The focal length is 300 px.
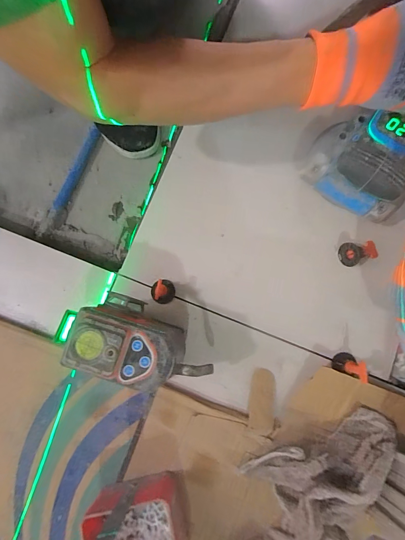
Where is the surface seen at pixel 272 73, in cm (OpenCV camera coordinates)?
(6.0, -17.0, 25.6)

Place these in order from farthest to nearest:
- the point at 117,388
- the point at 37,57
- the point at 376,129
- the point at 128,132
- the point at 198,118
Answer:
the point at 128,132
the point at 117,388
the point at 376,129
the point at 198,118
the point at 37,57

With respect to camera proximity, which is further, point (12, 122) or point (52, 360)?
point (12, 122)

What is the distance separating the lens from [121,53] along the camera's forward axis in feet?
0.745

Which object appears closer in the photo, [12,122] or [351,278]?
[351,278]

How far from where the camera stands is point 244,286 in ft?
1.384

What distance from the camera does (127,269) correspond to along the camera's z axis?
41.5 cm

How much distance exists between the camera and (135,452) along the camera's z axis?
0.377 m

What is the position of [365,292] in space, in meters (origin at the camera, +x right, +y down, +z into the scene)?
(0.228, 0.031, 0.414)

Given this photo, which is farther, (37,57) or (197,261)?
(197,261)

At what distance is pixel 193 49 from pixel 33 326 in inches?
14.88

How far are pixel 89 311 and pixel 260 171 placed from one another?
0.302m

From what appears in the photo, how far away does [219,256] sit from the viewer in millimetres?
421

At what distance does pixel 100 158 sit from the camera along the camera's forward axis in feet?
1.547

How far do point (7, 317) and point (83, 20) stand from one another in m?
0.360

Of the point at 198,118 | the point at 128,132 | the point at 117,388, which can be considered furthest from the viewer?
the point at 128,132

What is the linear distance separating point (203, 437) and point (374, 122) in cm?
42.9

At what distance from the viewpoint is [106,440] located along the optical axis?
1.244 ft

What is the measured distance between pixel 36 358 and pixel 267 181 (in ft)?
1.319

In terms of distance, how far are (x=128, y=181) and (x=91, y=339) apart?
0.922ft

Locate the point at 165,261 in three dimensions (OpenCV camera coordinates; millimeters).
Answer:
(-52, -11, 416)

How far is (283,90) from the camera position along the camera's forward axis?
264 mm

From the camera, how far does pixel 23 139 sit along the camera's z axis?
0.478 meters
